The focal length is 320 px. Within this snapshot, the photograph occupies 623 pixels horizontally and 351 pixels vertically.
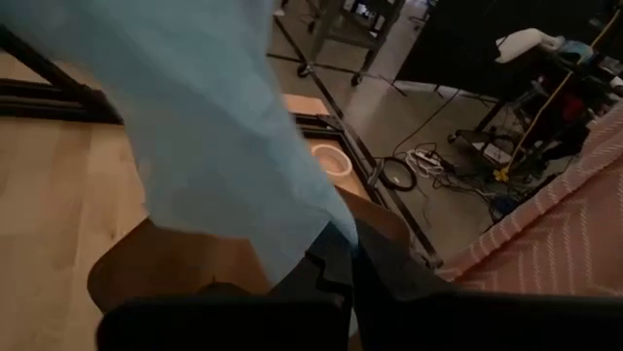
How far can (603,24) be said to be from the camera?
197.3 cm

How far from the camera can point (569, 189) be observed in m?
0.867

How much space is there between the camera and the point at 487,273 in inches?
41.61

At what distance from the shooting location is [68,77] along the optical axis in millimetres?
498

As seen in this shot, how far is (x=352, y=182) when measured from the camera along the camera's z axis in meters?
0.697

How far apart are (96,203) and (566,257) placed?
1126 millimetres

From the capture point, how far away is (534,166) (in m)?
2.635

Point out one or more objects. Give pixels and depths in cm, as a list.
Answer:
- white tape roll (331,160): 72.2 cm

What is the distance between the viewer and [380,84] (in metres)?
3.180

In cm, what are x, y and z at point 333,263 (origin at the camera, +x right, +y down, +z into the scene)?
(0.4, 2.0, 7.2)

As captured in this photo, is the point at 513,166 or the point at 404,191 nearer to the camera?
the point at 404,191

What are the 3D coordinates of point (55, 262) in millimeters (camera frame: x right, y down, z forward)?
(-313, 104, 378)

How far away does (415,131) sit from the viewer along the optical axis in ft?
8.913

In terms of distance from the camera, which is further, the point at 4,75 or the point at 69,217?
the point at 4,75

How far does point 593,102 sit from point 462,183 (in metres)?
1.015

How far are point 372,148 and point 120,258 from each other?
216.0cm

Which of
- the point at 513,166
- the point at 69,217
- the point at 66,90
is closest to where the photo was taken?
the point at 69,217

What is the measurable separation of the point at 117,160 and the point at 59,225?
139mm
